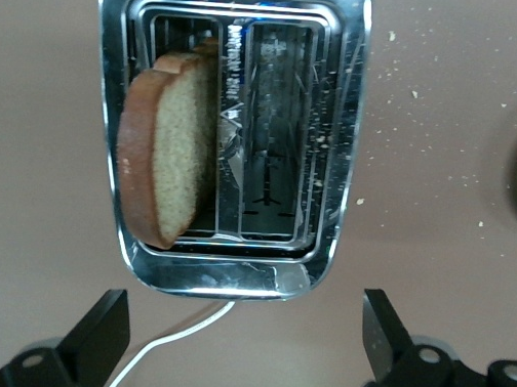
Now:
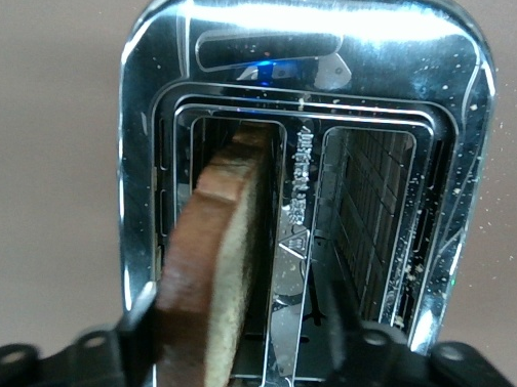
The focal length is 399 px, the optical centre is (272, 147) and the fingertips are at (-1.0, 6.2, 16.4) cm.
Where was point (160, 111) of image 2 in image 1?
[129, 12]
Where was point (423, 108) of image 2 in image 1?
[319, 6]
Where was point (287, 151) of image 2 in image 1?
[223, 42]
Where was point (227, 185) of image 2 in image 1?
[173, 64]
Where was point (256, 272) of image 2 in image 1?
[210, 147]
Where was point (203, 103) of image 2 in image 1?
[160, 6]
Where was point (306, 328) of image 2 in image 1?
[255, 206]
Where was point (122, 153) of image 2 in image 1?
[103, 44]
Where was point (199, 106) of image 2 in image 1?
[157, 8]
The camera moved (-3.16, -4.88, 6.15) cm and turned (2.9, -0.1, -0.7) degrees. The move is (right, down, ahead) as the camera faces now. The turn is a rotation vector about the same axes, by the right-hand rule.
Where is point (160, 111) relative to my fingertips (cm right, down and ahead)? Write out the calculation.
Same point in image 1: (129, 12)
Lens distortion: small
Without the rotation = (129, 12) rotated by (-2.9, 0.1, 0.7) degrees = (134, 33)
Disparity in y = 33 − 111 = -78 px
Pixels from centre = 33 − 147 = -114 px
Depth = (focal length × move down − pixels from centre × move ahead) / disparity = (399 × (-4.88) − (-114) × 6.15) / (-78) = (-1947.12 − (-701.1)) / (-78) = -1246.02 / (-78) = 16.0 cm
Right of the camera = (x − centre x) × depth / focal length = (160 − 272) × 16.0 / 399 = -4.5 cm
Down from the camera = (y − centre y) × depth / focal length = (111 − 147) × 16.0 / 399 = -1.4 cm
Offset = (right, down, depth) − fingertips = (-4.5, -1.4, 16.0) − (-1.0, 6.2, 16.4) = (-3.5, -7.6, -0.4) cm
Between the fingers? no
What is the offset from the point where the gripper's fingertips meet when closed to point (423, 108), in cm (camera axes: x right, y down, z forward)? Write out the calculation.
Same point in image 1: (319, 6)
Lens distortion: small
Without the rotation = (319, 6) rotated by (-2.9, 0.1, 0.7) degrees = (321, 29)
Disparity in x = 321 − 423 = -102 px
Pixels from centre = 321 − 272 = 49 px
Depth = (focal length × move right − pixels from centre × move ahead) / disparity = (399 × (-3.16) − 49 × 6.15) / (-102) = (-1260.84 − 301.35) / (-102) = -1562.19 / (-102) = 15.3 cm
Right of the camera = (x − centre x) × depth / focal length = (423 − 272) × 15.3 / 399 = 5.8 cm
Down from the camera = (y − centre y) × depth / focal length = (108 − 147) × 15.3 / 399 = -1.5 cm
Offset = (right, down, depth) − fingertips = (5.8, -1.5, 15.3) − (-1.0, 6.2, 16.4) = (6.8, -7.7, -1.1) cm
Between the fingers? no
